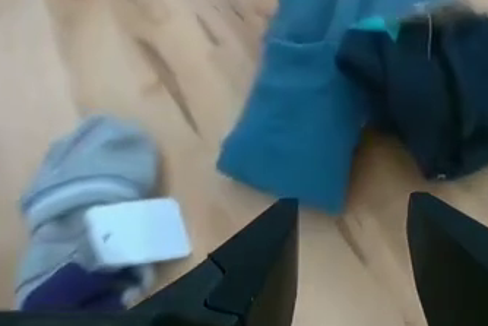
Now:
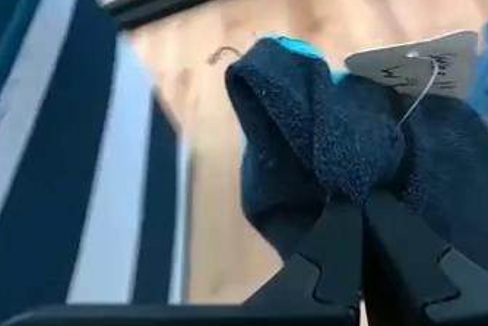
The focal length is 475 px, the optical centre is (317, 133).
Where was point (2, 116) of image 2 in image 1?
out of view
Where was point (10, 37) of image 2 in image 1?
out of view
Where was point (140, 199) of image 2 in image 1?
out of view
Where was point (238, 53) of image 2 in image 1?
out of view
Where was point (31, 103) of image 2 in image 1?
out of view
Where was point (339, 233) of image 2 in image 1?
on the gripper
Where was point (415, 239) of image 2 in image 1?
on the gripper
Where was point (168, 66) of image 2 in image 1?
out of view
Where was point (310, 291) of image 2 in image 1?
on the gripper
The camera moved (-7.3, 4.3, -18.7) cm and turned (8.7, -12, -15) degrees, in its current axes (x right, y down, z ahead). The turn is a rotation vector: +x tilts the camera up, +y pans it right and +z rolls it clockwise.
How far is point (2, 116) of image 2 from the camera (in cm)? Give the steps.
Match in image 1: out of view, so can't triangulate
Depth ≈ 23.7 cm
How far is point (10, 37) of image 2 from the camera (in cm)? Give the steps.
Match in image 1: out of view, so can't triangulate
Depth ≈ 25.6 cm
